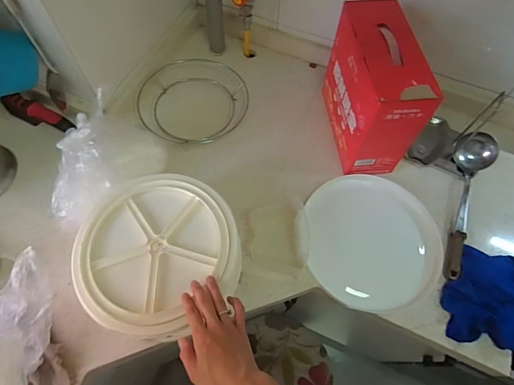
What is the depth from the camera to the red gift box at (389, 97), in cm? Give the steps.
Edges: (346, 1), (390, 172)
True span across the view ~ 38.1 cm
Span in the image = sqrt((390 - 346)**2 + (172 - 1)**2) = 177 px
Focal length ~ 350 px
Distance from the camera = focal length * true span / span in the image = 350 * 38.1 / 177 = 75.3 cm
